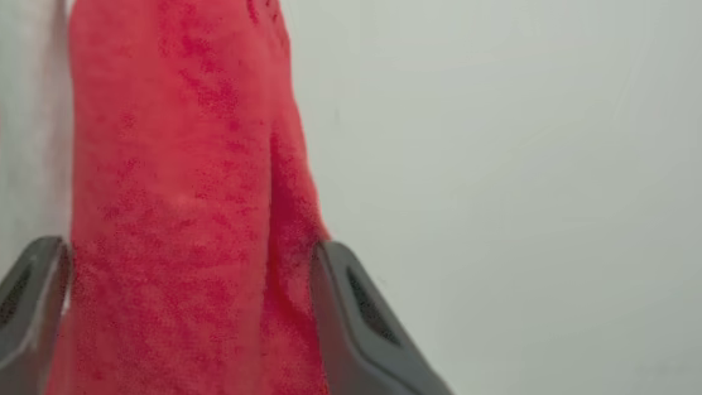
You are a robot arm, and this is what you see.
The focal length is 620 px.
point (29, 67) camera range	9 centimeters.
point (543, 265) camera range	65 centimeters.
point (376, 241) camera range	71 centimeters.
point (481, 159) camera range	64 centimeters.
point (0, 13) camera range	9 centimeters.
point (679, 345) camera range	63 centimeters.
